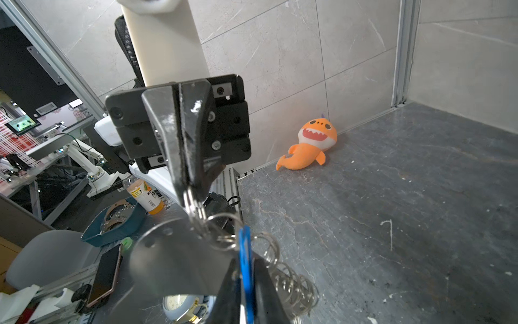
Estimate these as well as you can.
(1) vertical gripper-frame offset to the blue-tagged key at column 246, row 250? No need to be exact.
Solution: 15 millimeters up
